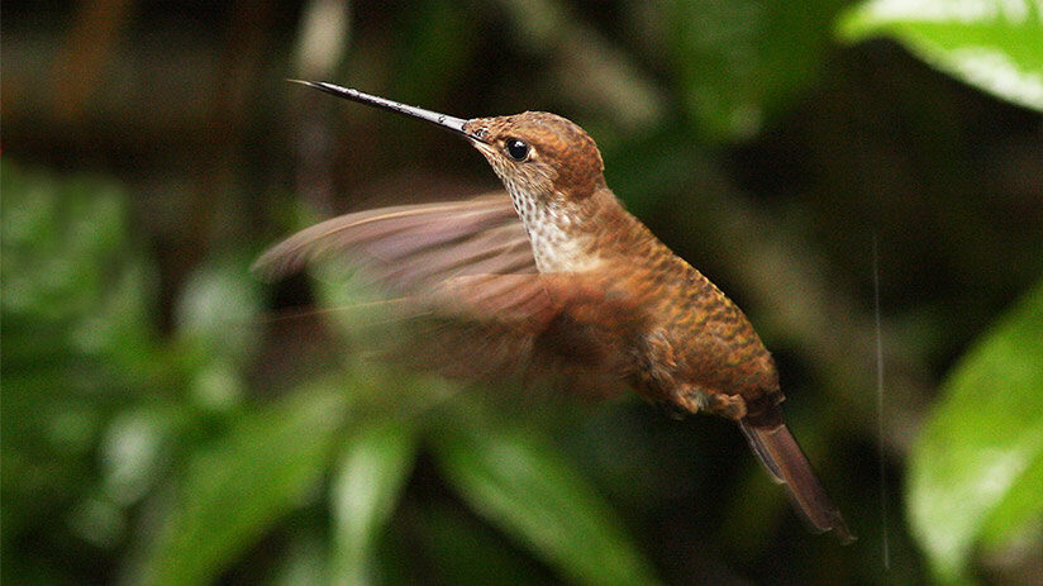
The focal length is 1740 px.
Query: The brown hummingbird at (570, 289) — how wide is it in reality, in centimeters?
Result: ~3.4 centimeters
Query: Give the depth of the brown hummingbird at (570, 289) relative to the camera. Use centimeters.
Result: ~26.1 centimeters
